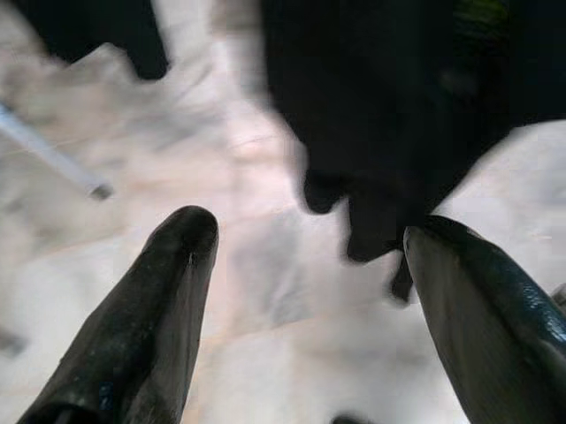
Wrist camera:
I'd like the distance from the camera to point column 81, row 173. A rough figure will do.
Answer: 32 in
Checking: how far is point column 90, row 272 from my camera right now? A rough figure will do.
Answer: 32 in
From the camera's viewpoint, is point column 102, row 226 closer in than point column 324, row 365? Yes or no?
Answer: no
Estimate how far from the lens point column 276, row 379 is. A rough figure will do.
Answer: 28 in
